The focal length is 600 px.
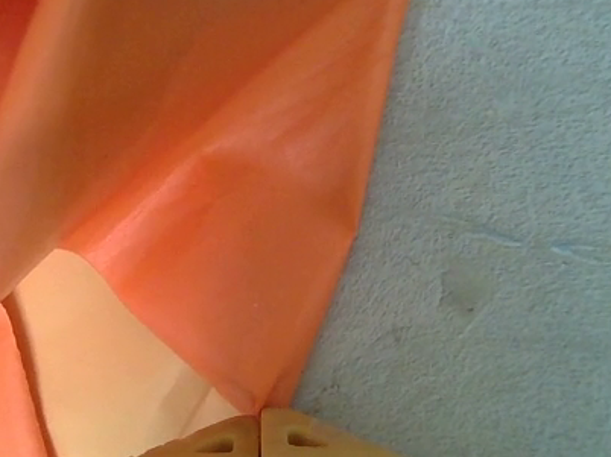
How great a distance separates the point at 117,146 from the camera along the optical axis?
0.073 meters

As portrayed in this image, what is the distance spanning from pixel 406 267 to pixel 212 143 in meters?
0.033

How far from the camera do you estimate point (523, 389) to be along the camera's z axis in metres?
0.086

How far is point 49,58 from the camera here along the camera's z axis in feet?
0.191

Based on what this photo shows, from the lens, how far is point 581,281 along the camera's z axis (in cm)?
8.2

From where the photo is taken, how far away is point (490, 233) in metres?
0.084

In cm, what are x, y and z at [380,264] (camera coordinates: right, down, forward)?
(1.1, 0.5, 8.9)

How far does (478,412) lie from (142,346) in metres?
0.056

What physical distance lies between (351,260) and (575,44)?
0.134 ft

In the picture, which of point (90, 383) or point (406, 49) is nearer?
point (406, 49)

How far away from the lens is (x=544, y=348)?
0.085 m

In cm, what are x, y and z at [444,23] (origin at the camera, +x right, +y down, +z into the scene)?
(1.8, -2.7, 8.1)

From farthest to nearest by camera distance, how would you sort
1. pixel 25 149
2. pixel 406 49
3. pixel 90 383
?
pixel 90 383 → pixel 406 49 → pixel 25 149

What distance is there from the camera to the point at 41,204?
0.068 m

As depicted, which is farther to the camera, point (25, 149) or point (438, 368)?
point (438, 368)

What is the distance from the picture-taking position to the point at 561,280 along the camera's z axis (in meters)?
0.082

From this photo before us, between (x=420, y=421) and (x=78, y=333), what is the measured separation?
6.1 centimetres

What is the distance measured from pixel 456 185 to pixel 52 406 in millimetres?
84

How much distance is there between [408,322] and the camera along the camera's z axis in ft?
0.293

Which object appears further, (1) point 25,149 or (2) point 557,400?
(2) point 557,400

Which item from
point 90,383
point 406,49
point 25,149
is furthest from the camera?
point 90,383

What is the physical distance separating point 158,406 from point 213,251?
32 millimetres

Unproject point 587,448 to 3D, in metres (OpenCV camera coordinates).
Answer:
(0.039, 0.030, 0.085)
